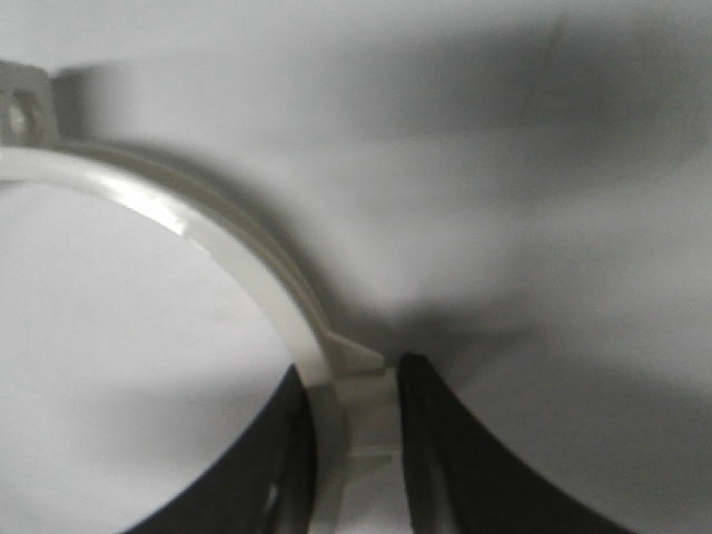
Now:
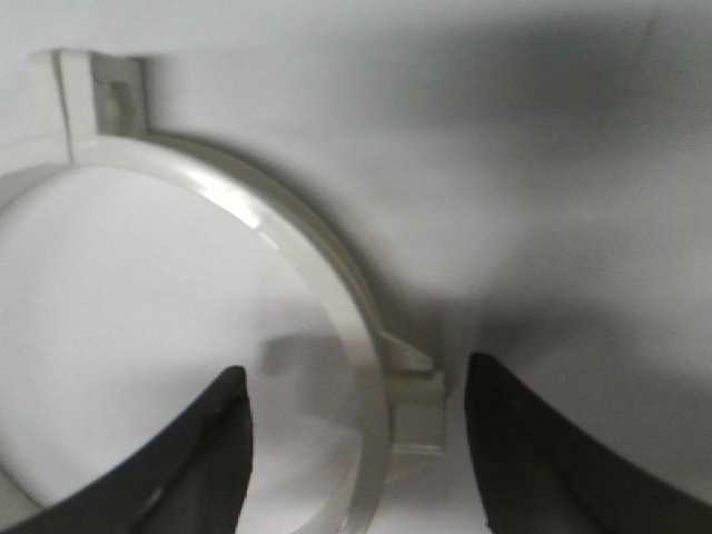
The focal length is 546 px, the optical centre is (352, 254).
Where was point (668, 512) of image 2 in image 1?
on the gripper
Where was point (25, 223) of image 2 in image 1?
out of view
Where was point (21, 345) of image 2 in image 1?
out of view
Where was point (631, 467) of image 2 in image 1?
on the gripper
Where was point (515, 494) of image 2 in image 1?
on the gripper
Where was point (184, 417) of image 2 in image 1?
on the gripper
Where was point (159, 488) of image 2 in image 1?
on the gripper
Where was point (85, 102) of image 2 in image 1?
out of view
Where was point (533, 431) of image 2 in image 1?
on the gripper
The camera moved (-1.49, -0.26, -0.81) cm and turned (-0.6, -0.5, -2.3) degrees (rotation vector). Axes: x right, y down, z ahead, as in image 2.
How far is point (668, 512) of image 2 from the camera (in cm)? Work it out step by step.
Same point in image 1: it moves with the camera, so can't triangulate
Depth by eye ≈ 6.2 cm
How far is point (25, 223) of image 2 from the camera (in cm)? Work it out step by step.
Same point in image 1: out of view, so can't triangulate
Depth by eye ≈ 12.7 cm
